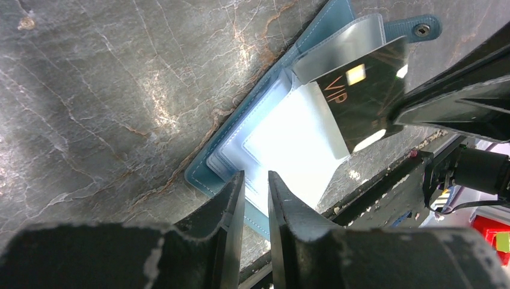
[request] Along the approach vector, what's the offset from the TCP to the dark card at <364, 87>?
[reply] Close to 3.9 cm.
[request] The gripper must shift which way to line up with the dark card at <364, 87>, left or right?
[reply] Right, that's it.
